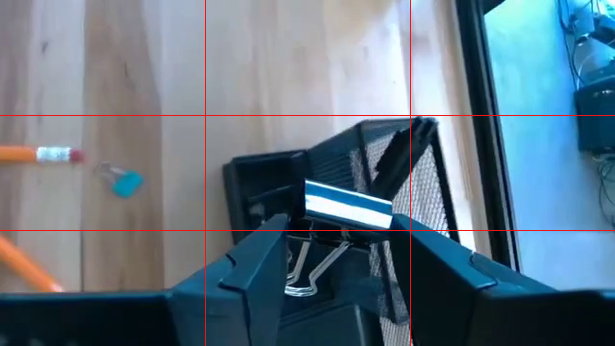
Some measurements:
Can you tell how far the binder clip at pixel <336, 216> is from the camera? 0.094 metres
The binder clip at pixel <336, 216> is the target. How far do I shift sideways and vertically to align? Left: 0.004 metres / up: 0.011 metres
